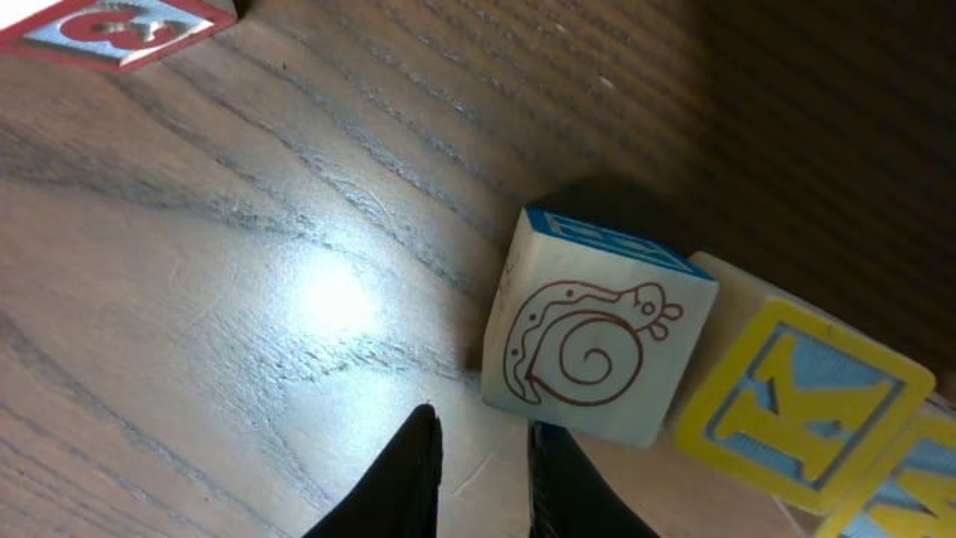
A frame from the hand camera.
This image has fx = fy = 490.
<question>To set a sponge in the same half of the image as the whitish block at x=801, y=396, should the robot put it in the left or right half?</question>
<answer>Right</answer>
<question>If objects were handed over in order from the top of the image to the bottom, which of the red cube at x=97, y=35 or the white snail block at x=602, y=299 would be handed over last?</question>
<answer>The white snail block</answer>
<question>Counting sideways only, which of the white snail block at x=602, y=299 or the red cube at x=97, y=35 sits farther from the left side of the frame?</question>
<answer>The white snail block</answer>
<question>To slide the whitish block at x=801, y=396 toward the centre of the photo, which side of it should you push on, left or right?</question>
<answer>Right</answer>
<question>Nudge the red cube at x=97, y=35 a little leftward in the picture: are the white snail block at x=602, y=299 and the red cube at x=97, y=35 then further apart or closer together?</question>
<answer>Further apart</answer>
